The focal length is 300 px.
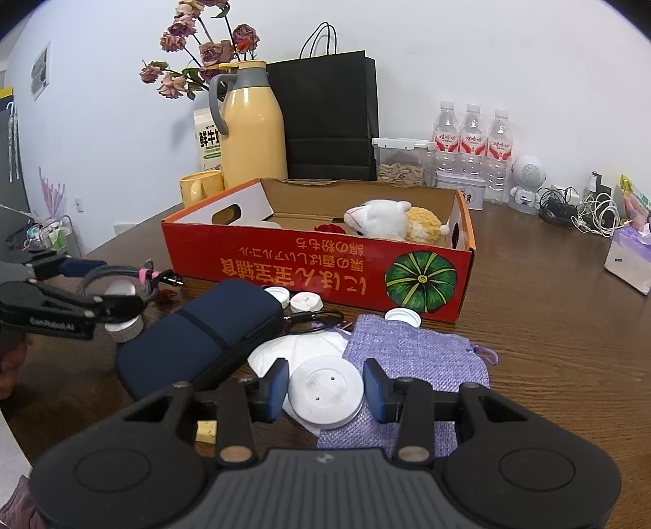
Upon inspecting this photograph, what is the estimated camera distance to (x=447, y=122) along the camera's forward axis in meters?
0.571

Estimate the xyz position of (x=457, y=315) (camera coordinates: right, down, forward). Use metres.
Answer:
(0.113, 0.018, 0.243)

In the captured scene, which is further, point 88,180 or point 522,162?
point 88,180

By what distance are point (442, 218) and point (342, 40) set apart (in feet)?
1.789

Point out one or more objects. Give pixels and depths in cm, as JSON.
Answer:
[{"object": "purple pouch", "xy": [411, 346], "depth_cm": 19.9}, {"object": "plush toy", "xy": [387, 222], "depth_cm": 27.6}, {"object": "white cloth", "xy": [293, 350], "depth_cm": 21.1}, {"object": "white round disc", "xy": [326, 391], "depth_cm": 13.1}, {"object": "red cardboard box", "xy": [285, 269], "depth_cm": 27.9}, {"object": "navy pouch", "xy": [195, 338], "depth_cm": 19.4}]

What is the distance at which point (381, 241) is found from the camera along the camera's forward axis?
0.758ft

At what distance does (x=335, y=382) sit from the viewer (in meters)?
0.134

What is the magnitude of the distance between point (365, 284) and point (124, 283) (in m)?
0.228

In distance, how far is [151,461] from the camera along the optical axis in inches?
1.87

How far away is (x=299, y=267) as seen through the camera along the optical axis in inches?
10.74

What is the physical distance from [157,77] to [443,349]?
90.9 cm

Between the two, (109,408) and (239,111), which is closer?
(109,408)

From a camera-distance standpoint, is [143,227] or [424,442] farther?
[143,227]

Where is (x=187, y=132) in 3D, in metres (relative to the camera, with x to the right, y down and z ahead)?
(-0.458, -0.533, 0.823)

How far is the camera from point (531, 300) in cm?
27.5

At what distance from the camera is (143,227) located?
1.809 feet

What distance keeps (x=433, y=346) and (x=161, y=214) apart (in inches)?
26.02

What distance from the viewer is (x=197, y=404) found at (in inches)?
3.33
